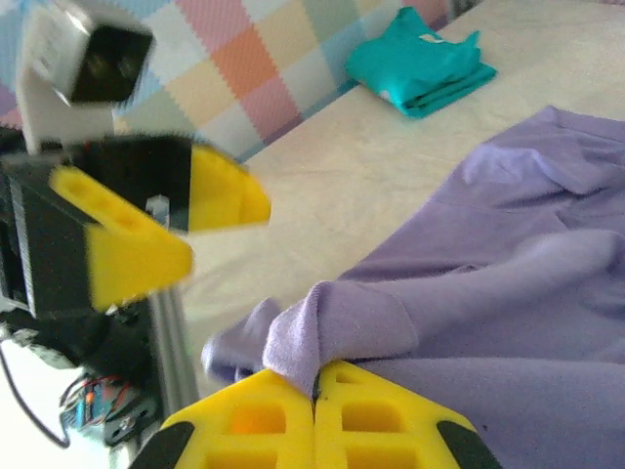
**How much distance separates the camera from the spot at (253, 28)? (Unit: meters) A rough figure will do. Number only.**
0.61

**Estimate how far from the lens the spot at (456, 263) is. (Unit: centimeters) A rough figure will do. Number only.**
34

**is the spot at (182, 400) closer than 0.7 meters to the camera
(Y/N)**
Y

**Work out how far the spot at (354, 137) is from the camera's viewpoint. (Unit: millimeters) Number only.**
572

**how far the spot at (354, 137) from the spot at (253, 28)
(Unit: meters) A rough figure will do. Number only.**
0.25

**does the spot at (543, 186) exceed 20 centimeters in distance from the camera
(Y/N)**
Y

